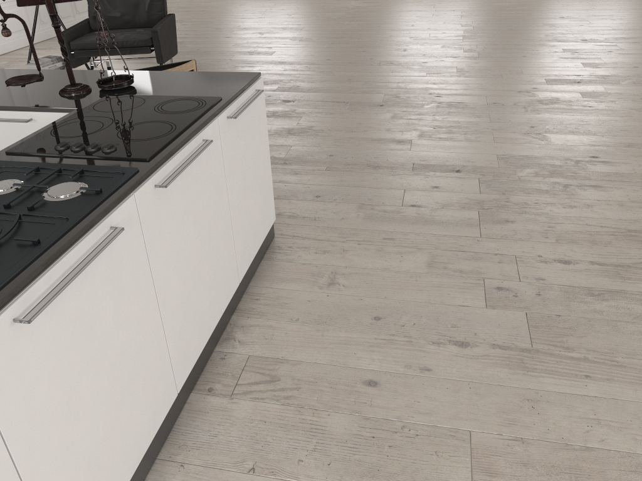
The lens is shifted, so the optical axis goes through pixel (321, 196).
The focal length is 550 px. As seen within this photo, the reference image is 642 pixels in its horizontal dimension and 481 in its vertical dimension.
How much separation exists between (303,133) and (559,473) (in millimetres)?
3084

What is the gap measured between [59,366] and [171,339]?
0.56 metres

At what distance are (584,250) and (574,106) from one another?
2.32 m

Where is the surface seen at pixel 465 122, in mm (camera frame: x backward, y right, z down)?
(-4397, 1147, -586)

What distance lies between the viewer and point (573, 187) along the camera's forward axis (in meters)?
3.33

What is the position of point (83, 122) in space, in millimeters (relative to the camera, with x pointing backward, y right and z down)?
(-2006, -859, -267)

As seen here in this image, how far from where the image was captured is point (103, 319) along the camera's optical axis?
4.65ft

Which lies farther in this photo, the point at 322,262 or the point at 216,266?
the point at 322,262

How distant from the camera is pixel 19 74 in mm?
2725

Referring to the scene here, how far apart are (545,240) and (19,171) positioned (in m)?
2.38

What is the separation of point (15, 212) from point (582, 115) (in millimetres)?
4225

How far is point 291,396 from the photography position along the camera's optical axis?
1.98 meters

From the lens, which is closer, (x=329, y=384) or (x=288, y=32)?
(x=329, y=384)

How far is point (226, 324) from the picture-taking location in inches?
91.8

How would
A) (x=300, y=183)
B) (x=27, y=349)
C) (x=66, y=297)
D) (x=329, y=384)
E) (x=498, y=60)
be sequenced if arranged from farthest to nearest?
(x=498, y=60) → (x=300, y=183) → (x=329, y=384) → (x=66, y=297) → (x=27, y=349)

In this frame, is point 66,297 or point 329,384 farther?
point 329,384

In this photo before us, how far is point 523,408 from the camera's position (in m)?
1.89

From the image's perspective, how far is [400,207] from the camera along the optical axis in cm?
319

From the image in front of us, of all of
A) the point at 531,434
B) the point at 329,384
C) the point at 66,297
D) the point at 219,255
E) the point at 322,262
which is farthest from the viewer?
the point at 322,262

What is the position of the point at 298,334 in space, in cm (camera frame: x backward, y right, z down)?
(-227, -9, 57)

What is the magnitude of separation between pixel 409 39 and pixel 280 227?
195 inches

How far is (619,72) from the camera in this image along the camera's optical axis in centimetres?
548

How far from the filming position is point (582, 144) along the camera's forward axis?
12.8ft
